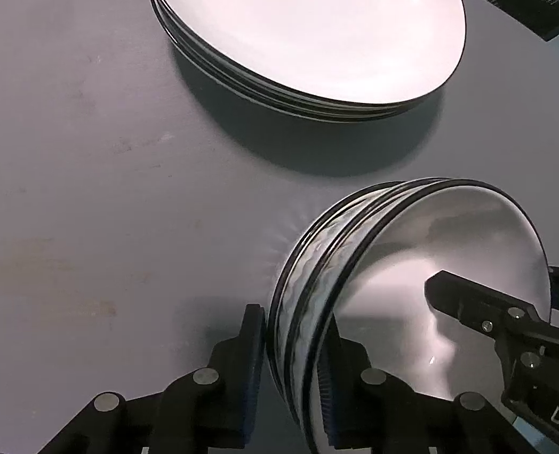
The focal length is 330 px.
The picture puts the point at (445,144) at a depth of 185 millimeters.
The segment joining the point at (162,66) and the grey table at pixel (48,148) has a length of 72 millimeters.
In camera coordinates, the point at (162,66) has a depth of 147 millimeters.
